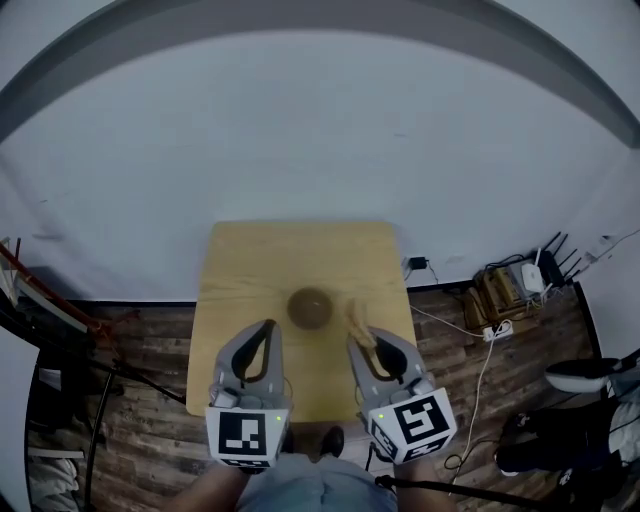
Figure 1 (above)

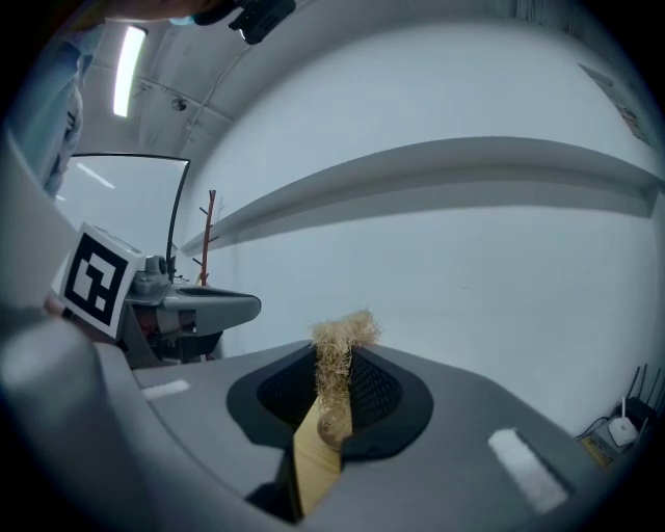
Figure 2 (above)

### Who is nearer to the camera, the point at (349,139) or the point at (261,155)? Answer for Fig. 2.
the point at (349,139)

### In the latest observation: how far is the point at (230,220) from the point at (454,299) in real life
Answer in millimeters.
1314 mm

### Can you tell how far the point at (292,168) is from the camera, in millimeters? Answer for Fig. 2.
586 mm

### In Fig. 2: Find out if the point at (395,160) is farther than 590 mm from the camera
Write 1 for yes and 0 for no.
0

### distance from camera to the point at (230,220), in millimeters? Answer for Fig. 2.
976 mm

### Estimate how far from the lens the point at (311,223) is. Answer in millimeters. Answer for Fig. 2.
706 mm

